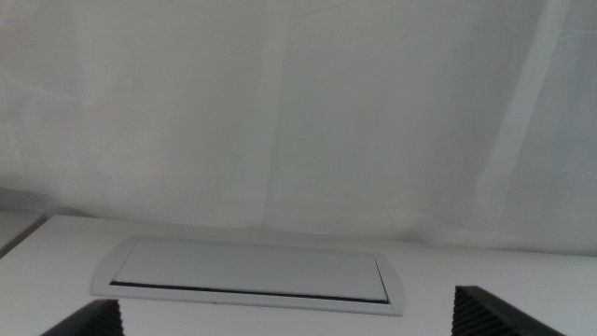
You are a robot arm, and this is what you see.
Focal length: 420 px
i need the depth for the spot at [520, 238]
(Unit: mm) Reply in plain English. The estimated depth of the spot at [520, 238] from the camera is 602 mm.
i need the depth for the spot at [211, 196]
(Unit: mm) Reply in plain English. The estimated depth of the spot at [211, 196] from the camera is 567 mm.
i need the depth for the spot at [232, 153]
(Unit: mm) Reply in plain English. The estimated depth of the spot at [232, 153] from the camera is 540 mm.
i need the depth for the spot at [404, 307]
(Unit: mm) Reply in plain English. The estimated depth of the spot at [404, 307] from the camera is 453 mm.
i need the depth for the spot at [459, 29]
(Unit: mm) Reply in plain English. The estimated depth of the spot at [459, 29] from the camera is 483 mm.
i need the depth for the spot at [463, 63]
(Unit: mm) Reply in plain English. The estimated depth of the spot at [463, 63] from the camera is 499 mm.
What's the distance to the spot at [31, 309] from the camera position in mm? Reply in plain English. The spot at [31, 309] appears at a camera distance of 400 mm.
